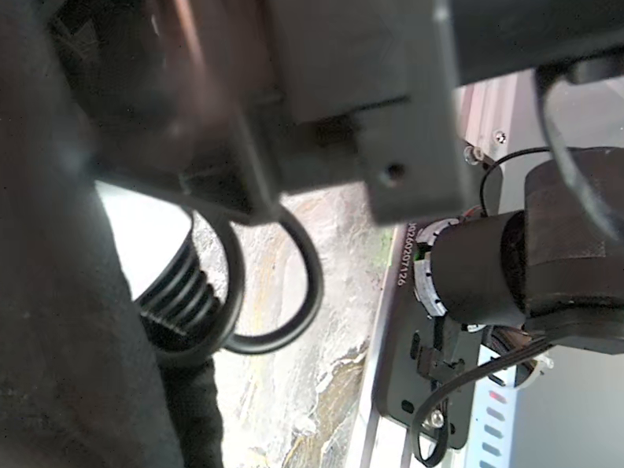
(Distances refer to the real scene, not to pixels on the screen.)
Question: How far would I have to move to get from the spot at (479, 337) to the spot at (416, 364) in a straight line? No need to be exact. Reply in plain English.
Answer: Close to 0.05 m.

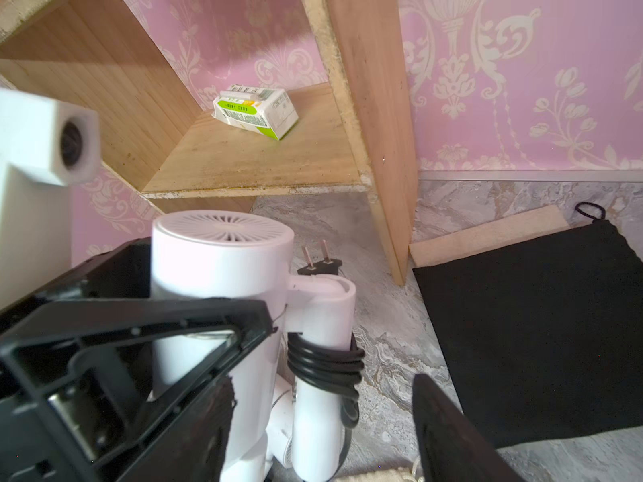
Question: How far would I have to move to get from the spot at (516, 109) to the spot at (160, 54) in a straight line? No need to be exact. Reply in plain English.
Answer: Close to 0.57 m.

